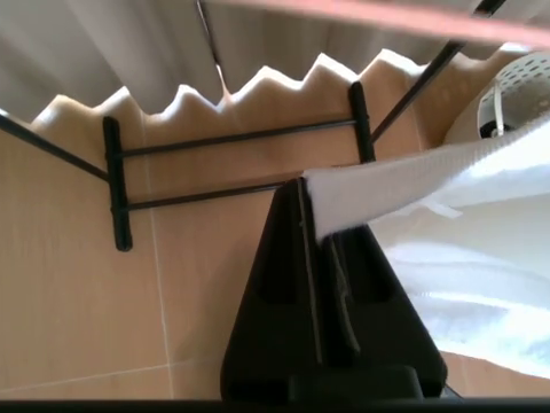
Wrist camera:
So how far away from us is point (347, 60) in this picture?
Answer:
1033 mm
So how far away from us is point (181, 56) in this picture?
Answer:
943 mm
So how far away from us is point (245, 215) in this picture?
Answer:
1119 mm
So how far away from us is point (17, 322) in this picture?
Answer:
1076 mm
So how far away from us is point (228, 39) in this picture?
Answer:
876 mm
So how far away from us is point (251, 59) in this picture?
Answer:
1005 mm
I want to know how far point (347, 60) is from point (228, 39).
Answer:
350 mm
